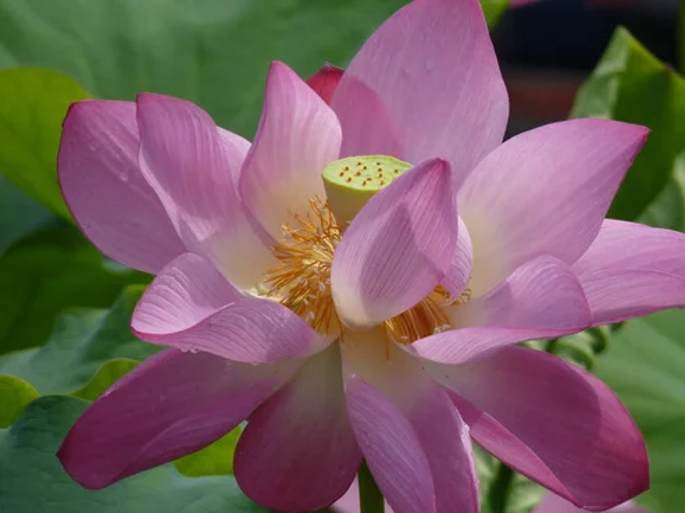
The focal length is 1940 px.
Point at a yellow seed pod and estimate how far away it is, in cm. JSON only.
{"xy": [357, 182], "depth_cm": 67.2}
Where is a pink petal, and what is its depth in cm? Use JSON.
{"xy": [164, 413], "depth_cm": 62.3}
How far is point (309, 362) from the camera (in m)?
0.651
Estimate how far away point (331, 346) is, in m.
0.656
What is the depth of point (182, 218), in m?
0.666
